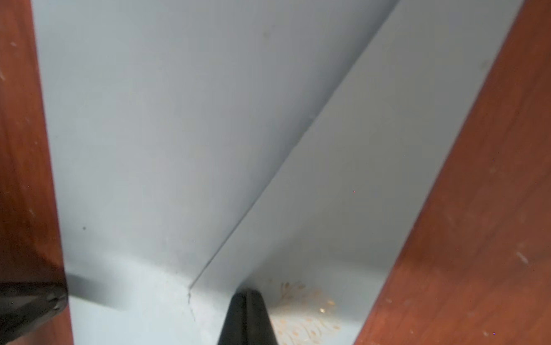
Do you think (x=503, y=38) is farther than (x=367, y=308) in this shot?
No

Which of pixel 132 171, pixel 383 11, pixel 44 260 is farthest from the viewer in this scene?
pixel 44 260

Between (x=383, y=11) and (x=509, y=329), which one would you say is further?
(x=509, y=329)

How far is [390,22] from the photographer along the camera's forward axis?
6.3cm

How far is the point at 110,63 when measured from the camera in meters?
0.070

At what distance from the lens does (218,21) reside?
6.4cm

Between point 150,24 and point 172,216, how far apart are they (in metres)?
0.055

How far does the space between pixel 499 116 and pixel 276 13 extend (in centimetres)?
5.7

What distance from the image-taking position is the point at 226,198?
0.086 metres

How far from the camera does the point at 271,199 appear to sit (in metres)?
0.085

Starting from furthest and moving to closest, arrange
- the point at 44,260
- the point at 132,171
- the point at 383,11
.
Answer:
the point at 44,260, the point at 132,171, the point at 383,11

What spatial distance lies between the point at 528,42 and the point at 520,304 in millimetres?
73

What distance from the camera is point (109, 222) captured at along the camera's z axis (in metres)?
0.093

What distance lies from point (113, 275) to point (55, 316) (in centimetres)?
4.3

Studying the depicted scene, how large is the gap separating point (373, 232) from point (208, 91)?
61 millimetres

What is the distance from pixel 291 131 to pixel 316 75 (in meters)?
0.015

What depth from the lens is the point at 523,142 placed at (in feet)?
0.244

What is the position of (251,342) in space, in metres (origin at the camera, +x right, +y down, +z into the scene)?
(-0.007, 0.040, 0.074)

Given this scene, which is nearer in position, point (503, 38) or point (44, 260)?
point (503, 38)

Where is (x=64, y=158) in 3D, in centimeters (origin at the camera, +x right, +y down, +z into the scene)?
(-6.8, -0.4, 8.3)

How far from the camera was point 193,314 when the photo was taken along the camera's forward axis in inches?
4.30

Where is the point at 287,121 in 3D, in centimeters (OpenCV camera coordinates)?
(0.3, -1.3, 7.4)

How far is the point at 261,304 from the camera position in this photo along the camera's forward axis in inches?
3.50
